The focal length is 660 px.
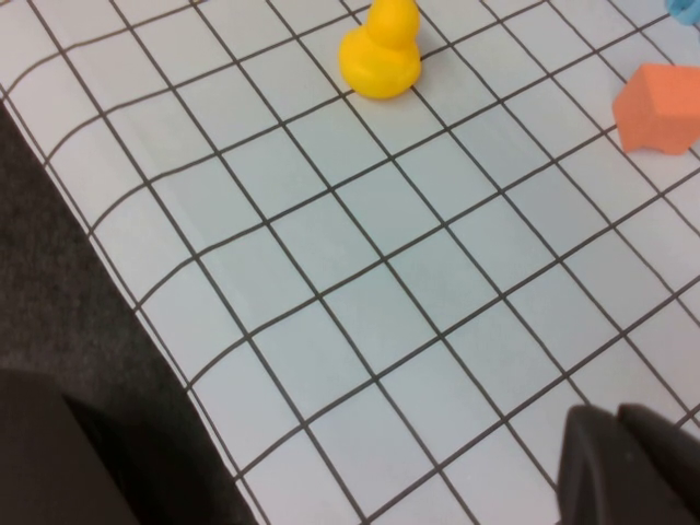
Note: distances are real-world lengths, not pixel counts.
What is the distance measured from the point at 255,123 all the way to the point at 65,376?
954 millimetres

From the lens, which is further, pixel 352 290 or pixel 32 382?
pixel 32 382

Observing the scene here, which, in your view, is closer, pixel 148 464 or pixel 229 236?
pixel 229 236

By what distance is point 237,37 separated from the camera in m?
0.382

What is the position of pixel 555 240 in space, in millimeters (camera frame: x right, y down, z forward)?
(113, -16, 351)

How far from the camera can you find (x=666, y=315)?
339 mm

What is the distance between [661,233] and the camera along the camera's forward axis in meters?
0.360

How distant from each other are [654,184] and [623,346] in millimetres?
102

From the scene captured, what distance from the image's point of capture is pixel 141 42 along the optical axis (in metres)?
0.372

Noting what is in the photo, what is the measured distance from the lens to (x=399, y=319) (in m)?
0.321

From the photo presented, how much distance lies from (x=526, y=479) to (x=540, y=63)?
246mm

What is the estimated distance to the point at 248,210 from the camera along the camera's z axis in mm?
337

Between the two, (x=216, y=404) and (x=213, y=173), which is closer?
(x=216, y=404)

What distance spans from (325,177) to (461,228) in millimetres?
76

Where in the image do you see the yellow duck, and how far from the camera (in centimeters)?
[382,53], 35.8 centimeters

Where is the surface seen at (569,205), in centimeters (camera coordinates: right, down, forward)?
(12.4, -3.5, 36.1)

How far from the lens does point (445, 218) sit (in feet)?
1.145

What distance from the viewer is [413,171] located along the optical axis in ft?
1.179
